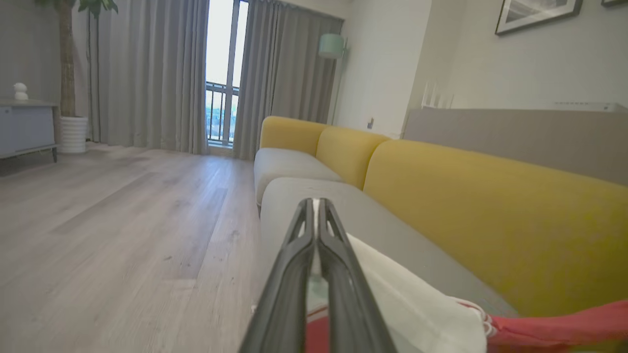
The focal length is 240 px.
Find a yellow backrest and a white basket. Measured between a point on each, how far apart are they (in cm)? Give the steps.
Yellow backrest: pixel (526, 219), depth ≈ 61.9 cm
White basket: pixel (72, 124), depth ≈ 217.3 cm
Offset in the image plane ≈ 294.6 cm
Depth offset = 217.3 - 61.9 = 155.4 cm
Straight-line distance = √(offset in the image plane² + depth offset²) = √(294.6² + 155.4²) = 333.1 cm
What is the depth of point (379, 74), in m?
2.136
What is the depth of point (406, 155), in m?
1.190
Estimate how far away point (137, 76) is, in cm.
280.8
